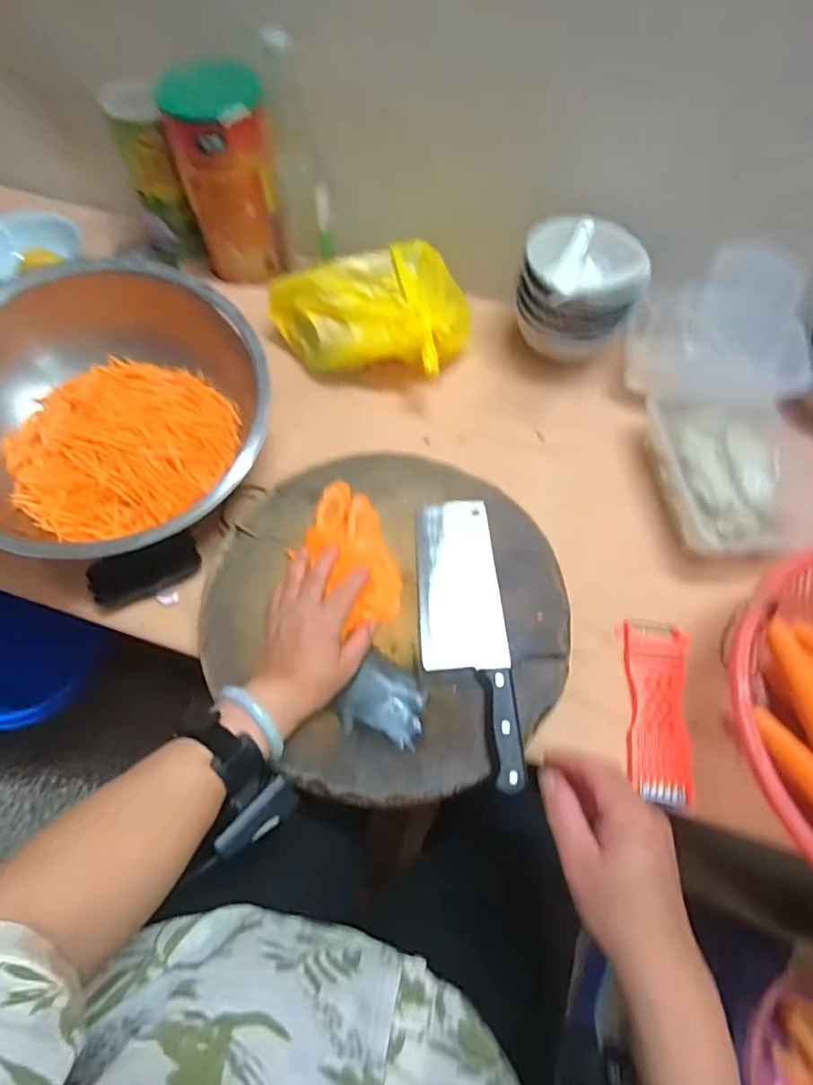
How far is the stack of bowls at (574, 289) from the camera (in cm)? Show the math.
Endpoints: (582, 215), (582, 361)
Physical size ≈ 19.2 cm
Apparent size = 361 - 215 = 146 px
Focal length ≈ 540 px
Distance = focal length × physical size / apparent size = 540 × 19.2 / 146 = 71.0 cm
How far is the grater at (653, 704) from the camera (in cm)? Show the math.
Endpoints: (654, 623), (661, 807)
Physical size ≈ 18.2 cm
Apparent size = √((661 - 654)² + (807 - 623)²) = 184 px
Distance = focal length × physical size / apparent size = 540 × 18.2 / 184 = 53.4 cm
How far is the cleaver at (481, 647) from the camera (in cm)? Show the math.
Endpoints: (462, 501), (503, 792)
Physical size ≈ 28.6 cm
Apparent size = √((503 - 462)² + (792 - 501)²) = 294 px
Distance = focal length × physical size / apparent size = 540 × 28.6 / 294 = 52.5 cm
